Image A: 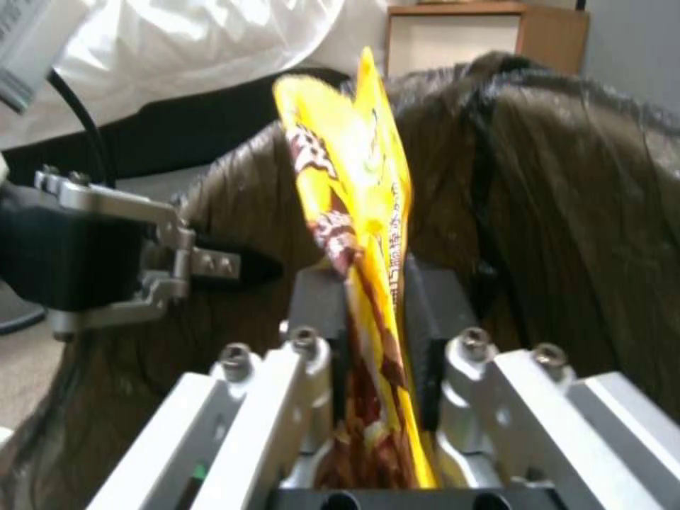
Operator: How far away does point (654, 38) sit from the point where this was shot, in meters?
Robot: 0.754
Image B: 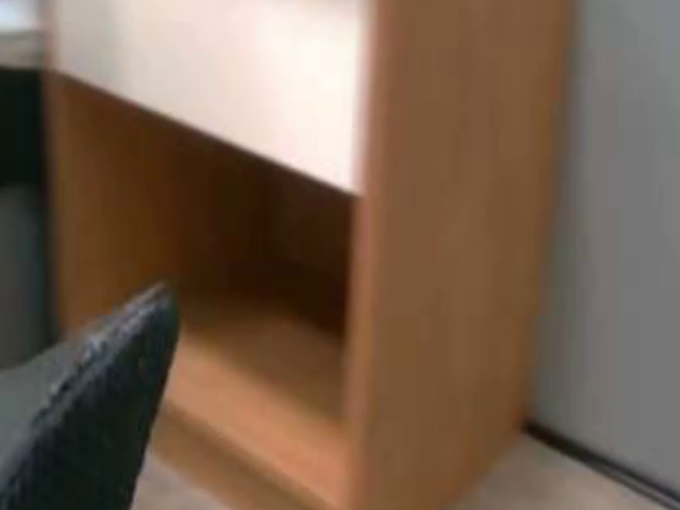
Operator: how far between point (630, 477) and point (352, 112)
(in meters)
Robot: 0.478
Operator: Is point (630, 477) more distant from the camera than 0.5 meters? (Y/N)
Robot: Y
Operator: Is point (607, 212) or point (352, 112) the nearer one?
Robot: point (352, 112)
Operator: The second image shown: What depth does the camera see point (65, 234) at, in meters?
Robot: 0.858
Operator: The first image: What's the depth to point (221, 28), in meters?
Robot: 0.644
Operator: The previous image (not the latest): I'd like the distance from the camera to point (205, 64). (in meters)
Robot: 0.651
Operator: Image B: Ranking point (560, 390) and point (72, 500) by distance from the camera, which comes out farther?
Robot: point (560, 390)
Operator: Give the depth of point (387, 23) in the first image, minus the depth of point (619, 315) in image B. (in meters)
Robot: 0.127
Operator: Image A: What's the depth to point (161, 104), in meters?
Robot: 0.667
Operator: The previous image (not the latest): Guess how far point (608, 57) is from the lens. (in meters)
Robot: 0.823
